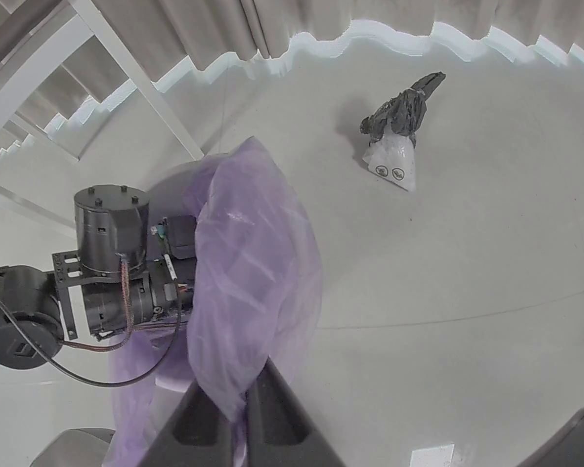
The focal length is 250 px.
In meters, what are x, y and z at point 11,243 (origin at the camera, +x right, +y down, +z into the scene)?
(-0.980, 0.054, 0.551)

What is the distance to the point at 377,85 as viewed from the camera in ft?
1.817

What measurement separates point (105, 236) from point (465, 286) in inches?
19.93

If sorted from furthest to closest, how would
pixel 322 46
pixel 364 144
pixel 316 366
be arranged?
pixel 322 46
pixel 364 144
pixel 316 366

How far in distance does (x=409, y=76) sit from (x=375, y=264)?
0.475 m

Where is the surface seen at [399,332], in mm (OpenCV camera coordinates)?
(177, 158, 394)

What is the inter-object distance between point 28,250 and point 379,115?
3.379 ft

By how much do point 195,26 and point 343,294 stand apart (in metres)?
0.729

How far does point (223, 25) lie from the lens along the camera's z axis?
523mm

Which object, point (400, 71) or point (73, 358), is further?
point (400, 71)

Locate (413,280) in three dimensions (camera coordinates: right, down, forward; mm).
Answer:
(206, 78, 417)

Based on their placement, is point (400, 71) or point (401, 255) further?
point (400, 71)

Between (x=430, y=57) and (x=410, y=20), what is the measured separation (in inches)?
4.33

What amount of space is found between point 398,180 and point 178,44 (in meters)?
0.744

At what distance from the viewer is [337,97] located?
555mm

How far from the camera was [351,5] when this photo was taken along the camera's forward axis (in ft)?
1.769

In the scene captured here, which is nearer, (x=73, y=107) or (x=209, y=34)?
(x=209, y=34)

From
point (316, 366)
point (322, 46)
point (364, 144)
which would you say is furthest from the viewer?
point (322, 46)

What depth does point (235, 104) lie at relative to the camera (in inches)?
23.29

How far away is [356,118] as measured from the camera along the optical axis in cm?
53.0

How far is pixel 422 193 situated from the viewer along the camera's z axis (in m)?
0.460

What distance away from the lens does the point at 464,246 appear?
422 mm

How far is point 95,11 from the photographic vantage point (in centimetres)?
19.4
